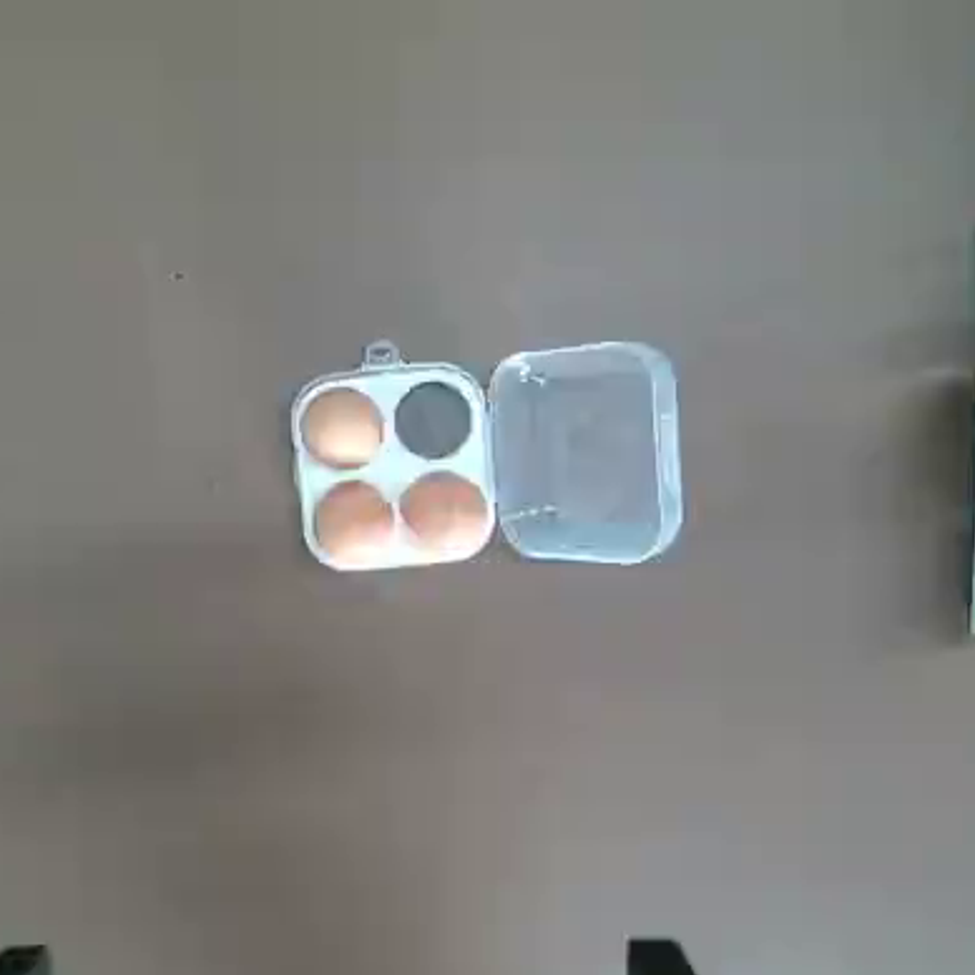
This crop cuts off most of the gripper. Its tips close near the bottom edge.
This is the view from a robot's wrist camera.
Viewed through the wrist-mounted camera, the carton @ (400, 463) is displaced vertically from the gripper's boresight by 0.088 m up.
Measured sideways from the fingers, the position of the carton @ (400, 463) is 0.006 m right.
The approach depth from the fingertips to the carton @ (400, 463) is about 0.371 m.
